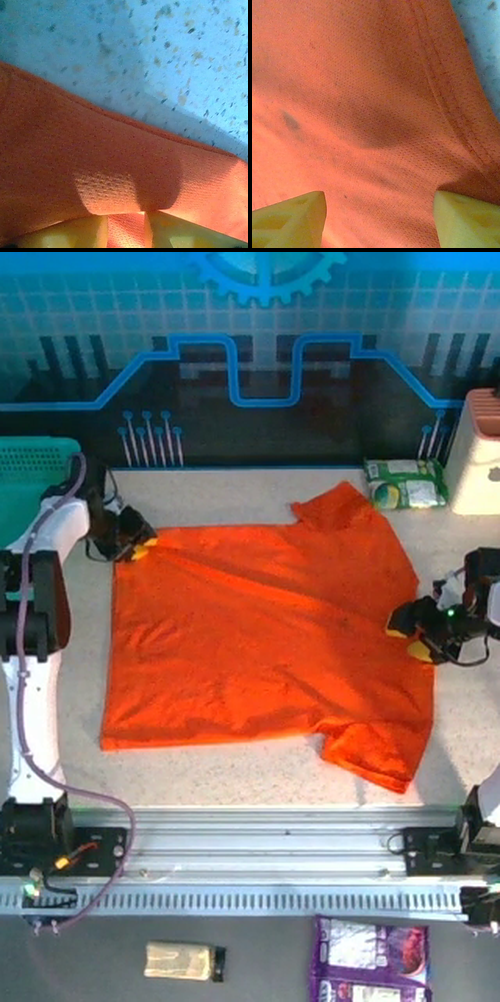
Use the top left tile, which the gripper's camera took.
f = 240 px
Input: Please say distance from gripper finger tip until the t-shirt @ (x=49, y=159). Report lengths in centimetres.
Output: About 4.4cm.
